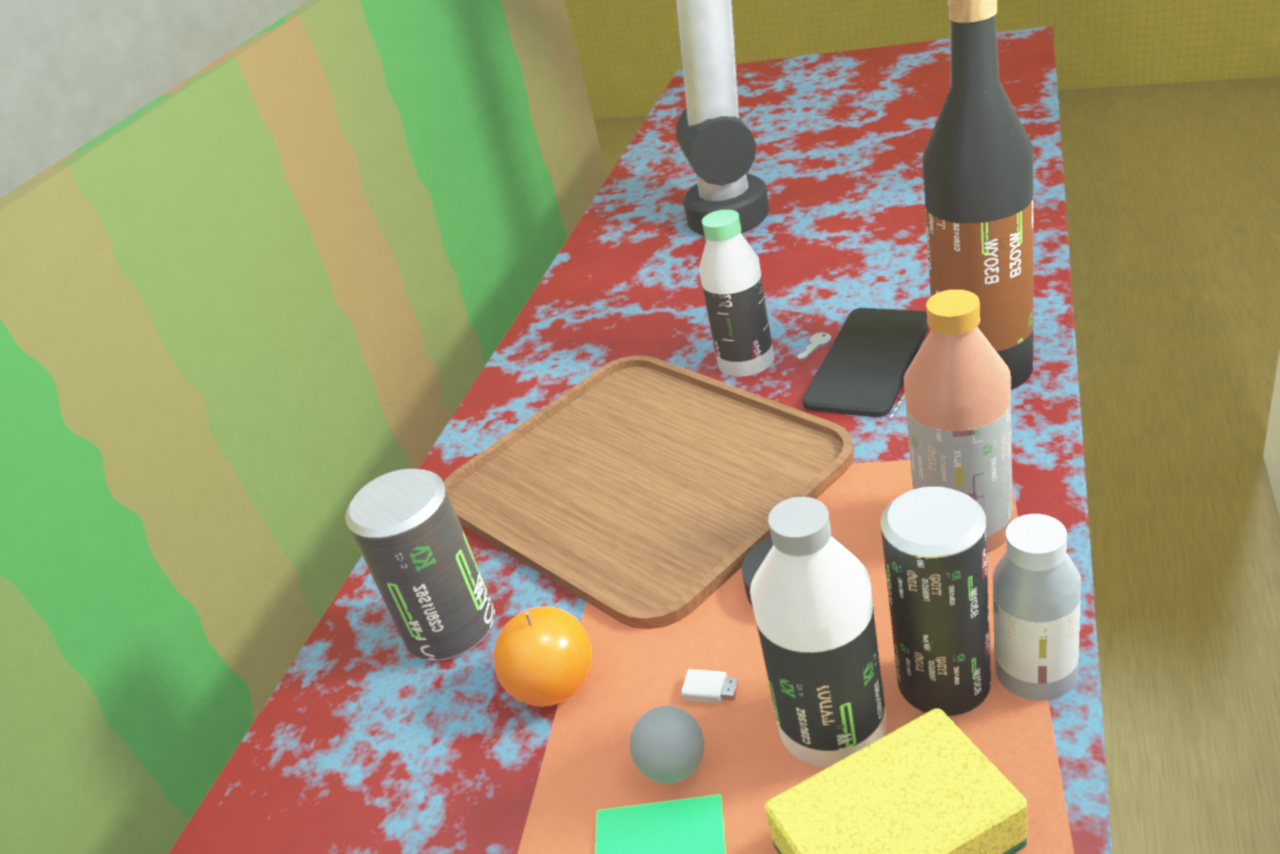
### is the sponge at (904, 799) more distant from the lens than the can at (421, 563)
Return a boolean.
false

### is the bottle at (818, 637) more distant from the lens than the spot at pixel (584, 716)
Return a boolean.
false

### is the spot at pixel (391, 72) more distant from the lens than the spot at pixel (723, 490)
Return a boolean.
true

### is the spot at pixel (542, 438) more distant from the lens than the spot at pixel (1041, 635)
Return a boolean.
true

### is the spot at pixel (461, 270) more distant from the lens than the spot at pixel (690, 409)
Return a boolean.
true

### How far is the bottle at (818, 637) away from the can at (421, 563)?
269 millimeters

